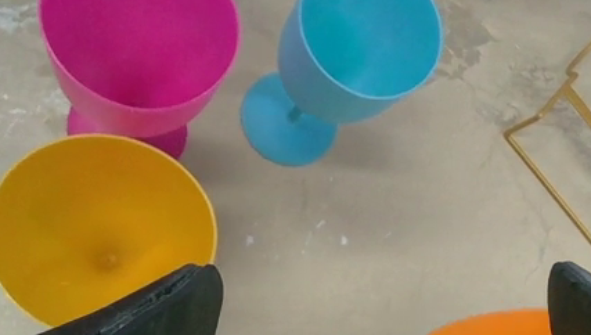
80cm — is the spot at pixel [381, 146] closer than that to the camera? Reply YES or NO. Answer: YES
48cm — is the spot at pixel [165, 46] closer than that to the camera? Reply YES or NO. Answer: YES
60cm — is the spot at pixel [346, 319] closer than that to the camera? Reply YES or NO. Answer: YES
